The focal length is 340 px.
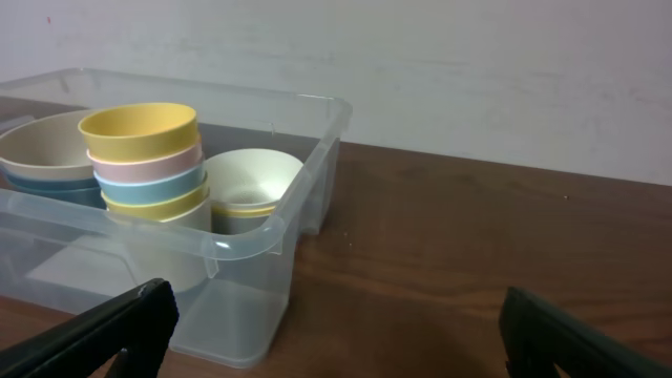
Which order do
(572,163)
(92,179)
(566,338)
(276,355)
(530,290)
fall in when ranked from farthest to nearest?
(572,163) > (530,290) > (92,179) > (276,355) > (566,338)

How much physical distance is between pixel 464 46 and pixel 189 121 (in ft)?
1.406

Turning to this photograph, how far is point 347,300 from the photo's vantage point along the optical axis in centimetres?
31.0

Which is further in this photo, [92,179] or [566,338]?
[92,179]

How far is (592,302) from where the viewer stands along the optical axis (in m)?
0.323

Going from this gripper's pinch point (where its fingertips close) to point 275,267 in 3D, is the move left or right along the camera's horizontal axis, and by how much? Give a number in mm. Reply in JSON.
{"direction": "left", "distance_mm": 37}

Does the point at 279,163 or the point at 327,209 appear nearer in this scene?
the point at 279,163

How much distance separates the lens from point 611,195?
1.670 ft

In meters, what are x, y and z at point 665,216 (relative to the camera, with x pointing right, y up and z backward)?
(0.457, -0.040, -0.464)

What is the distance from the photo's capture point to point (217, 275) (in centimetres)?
19.3

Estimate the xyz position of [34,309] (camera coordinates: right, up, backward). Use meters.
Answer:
(-0.248, -0.101, -0.280)

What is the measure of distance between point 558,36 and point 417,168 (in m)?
0.266

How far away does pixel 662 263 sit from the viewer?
0.380 metres

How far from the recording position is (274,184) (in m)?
0.396

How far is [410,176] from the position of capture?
524 mm

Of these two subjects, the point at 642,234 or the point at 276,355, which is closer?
the point at 276,355

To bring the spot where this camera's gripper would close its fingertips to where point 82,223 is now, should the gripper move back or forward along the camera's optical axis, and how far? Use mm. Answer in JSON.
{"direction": "forward", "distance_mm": 88}

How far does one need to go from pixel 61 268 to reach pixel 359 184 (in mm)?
351

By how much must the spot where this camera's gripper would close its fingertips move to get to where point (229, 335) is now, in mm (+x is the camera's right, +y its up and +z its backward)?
(-70, -65, -135)

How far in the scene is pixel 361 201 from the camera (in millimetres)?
456

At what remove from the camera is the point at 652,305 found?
325 mm

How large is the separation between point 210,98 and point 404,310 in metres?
0.334

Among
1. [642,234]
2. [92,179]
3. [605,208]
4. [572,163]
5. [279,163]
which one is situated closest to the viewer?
[92,179]

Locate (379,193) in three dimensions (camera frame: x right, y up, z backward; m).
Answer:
(0.065, -0.009, -0.475)

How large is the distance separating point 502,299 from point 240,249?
26.7 centimetres

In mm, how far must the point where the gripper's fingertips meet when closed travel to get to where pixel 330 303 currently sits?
222
